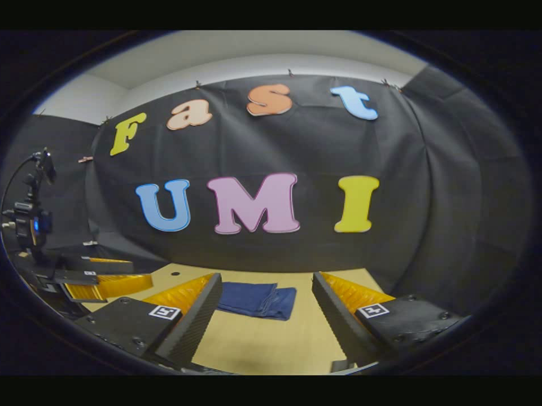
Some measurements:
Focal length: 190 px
need distance point (158, 109) to point (168, 309)
(1) 1.766 m
(2) 1.052 m
Answer: (2) 1.052 m
need distance point (114, 181) to point (142, 239)
(1) 0.740 m
(2) 0.380 m
Answer: (2) 0.380 m
need distance point (210, 146) to point (341, 317)
(1) 0.824 m
(2) 1.619 m
Answer: (1) 0.824 m
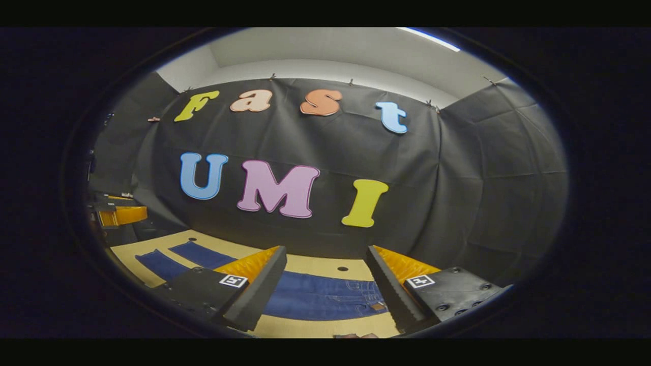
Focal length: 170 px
need distance point (419, 174) to point (454, 165)
(1) 0.224 m
(2) 0.127 m
Answer: (1) 0.224 m
need distance point (252, 184) to point (418, 222)
(1) 0.885 m
(2) 1.292 m
(3) 0.606 m
(4) 0.415 m
Answer: (1) 0.885 m
need distance point (311, 111) to point (205, 107)
(1) 0.576 m
(2) 0.264 m
Answer: (1) 0.576 m
